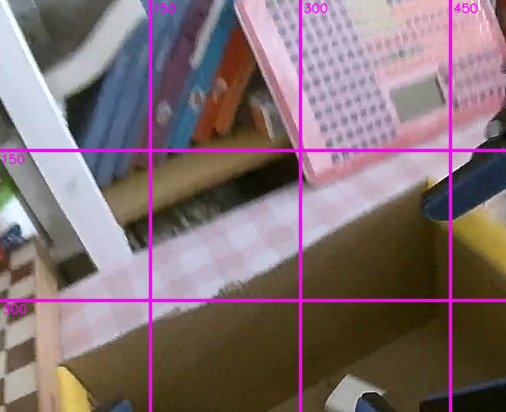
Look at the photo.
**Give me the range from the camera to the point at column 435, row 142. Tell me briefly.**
Looks like 54.2 centimeters.

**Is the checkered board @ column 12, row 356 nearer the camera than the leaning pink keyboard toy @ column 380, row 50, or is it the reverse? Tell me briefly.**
The checkered board, by the look of it.

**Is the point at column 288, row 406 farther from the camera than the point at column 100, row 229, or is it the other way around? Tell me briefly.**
The point at column 100, row 229 is the more distant one.

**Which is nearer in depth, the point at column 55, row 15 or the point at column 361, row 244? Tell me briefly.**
The point at column 361, row 244 is nearer.

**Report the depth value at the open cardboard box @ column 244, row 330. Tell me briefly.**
Its depth is about 27.6 centimeters.

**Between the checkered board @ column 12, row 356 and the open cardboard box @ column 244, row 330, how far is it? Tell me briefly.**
It comes to 21.1 centimeters.

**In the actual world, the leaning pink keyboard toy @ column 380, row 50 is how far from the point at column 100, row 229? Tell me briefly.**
Best guess: 34.9 centimeters.

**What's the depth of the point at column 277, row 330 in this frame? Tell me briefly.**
28.5 centimeters.

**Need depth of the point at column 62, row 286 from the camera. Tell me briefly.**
The depth is 51.4 centimeters.

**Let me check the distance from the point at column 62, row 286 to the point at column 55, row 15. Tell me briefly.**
Roughly 37.6 centimeters.

